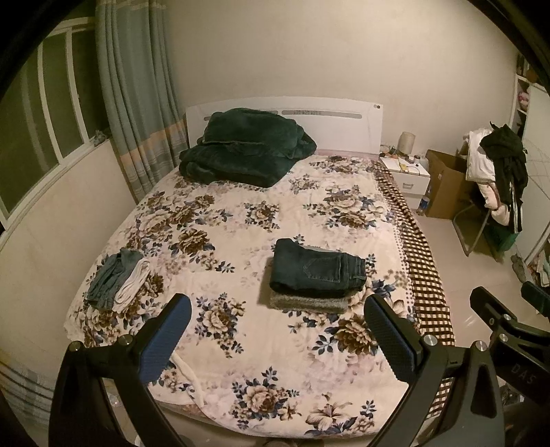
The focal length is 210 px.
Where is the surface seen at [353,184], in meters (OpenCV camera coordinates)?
(0.491, -0.301, 1.260)

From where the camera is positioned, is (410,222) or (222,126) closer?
(410,222)

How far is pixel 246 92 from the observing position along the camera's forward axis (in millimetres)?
1569

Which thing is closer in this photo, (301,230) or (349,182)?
(301,230)

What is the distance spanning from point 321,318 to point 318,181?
2.894 feet

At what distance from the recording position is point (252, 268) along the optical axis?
825 millimetres

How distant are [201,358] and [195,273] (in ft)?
1.153

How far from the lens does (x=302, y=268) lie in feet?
2.270

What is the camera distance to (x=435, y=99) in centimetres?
125.8

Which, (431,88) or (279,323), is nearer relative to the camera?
(279,323)

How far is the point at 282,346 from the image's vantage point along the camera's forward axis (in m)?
0.602

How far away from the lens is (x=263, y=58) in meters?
1.332

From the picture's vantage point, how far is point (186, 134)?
1834mm

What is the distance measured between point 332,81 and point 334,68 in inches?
5.09

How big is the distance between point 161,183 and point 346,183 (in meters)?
1.305

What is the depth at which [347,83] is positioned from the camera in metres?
1.395

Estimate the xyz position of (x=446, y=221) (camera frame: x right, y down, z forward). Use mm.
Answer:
(1809, -112, 1718)
